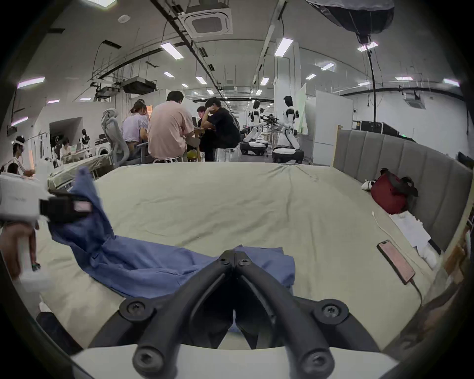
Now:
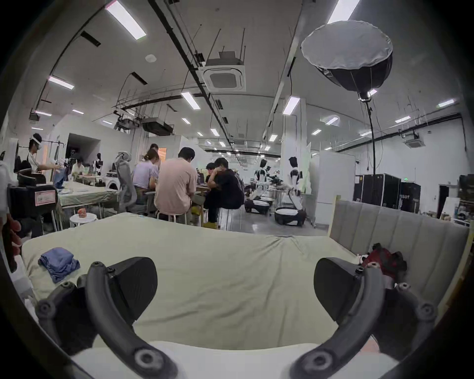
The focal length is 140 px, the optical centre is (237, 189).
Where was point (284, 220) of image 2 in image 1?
[282, 159]
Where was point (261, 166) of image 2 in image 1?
[255, 108]
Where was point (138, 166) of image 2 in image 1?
[126, 121]
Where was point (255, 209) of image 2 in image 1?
[251, 151]
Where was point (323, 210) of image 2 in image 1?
[321, 151]
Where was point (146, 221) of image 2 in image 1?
[143, 167]
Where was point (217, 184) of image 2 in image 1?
[211, 123]
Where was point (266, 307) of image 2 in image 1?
[289, 220]
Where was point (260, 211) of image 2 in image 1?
[257, 152]
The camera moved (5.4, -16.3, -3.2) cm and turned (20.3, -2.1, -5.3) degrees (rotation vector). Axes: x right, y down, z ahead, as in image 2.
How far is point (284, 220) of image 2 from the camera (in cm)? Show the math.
In image 1: (282, 159)
Lens distortion: small
With the camera's turn undone = (282, 159) rotated by (-20.3, 2.1, 5.3) degrees = (288, 214)
Disparity in y = 214 - 220 = -6 px, too small to triangulate
Depth by eye ≈ 272.3 cm
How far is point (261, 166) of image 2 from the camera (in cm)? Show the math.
In image 1: (255, 108)
Lens distortion: too large to triangulate
Depth by eye ≈ 354.5 cm
